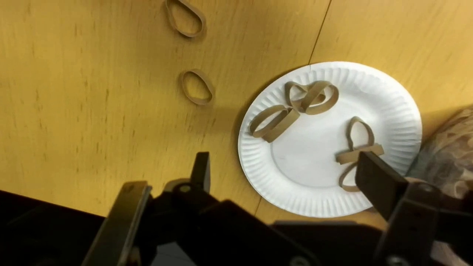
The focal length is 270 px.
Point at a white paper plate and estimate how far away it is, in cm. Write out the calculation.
Location: (306, 158)
Endpoints: (264, 198), (391, 77)
Size in pixels = sqrt((391 - 264)**2 + (198 - 77)**2) = 175 px
Physical size ~ 23.3 cm
Distance = focal length * physical size / size in pixels = 270 * 23.3 / 175 = 35.9 cm
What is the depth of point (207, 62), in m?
0.336
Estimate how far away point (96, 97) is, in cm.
37.9
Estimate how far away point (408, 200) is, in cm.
10.1
